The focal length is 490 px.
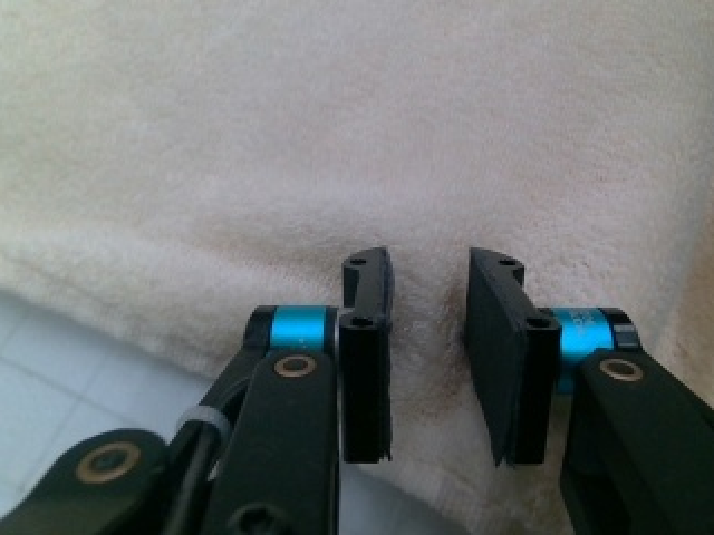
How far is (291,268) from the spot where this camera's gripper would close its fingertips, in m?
0.032

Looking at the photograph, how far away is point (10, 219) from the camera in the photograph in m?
0.129

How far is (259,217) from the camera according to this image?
4.98 inches

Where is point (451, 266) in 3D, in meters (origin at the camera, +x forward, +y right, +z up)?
(0.101, 0.020, 0.000)

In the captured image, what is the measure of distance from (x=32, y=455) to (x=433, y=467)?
0.279 ft

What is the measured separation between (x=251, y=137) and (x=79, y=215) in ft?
0.160

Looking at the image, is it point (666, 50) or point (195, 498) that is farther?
point (666, 50)

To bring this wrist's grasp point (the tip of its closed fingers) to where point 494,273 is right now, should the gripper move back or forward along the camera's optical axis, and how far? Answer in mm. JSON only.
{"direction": "back", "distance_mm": 25}

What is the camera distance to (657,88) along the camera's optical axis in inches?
5.18

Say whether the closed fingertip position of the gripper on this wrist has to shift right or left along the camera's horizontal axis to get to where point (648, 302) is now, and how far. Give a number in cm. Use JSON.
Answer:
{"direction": "right", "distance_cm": 4.4}

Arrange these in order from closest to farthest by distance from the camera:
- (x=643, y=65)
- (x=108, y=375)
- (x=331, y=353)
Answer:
(x=331, y=353) → (x=108, y=375) → (x=643, y=65)

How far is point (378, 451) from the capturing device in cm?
7.8

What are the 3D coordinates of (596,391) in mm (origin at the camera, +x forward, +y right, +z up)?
(64, 33, -17)

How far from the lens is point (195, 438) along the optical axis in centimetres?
6.5

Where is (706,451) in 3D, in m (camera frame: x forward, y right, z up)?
(0.053, 0.040, -0.021)

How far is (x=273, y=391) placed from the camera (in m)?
0.067

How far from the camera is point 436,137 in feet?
0.444

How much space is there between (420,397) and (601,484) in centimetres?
3.8

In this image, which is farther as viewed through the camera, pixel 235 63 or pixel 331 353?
pixel 235 63

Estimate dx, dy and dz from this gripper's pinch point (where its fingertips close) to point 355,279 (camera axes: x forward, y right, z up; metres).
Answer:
(-0.022, -0.016, 0.005)

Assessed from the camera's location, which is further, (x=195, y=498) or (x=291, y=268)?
(x=291, y=268)

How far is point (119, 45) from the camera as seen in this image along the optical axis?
0.152m

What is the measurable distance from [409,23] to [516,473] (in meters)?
0.134

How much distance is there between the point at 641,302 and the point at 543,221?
0.027 m

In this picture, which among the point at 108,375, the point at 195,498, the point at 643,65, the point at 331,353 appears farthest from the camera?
the point at 643,65

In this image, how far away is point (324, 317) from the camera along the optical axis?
0.273 ft

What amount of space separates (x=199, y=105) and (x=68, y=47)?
0.049 meters
